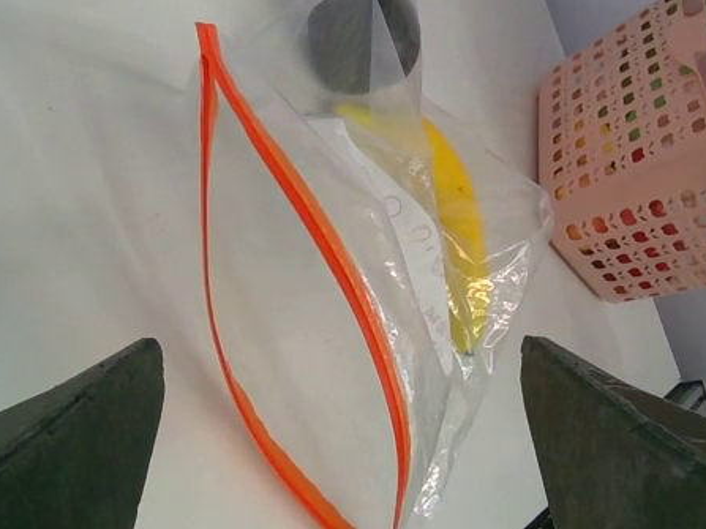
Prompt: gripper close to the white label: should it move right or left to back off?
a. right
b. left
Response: b

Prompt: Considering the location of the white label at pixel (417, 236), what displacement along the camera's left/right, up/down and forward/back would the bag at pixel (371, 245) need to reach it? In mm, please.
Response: right by 20 mm, up by 6 mm, forward by 38 mm

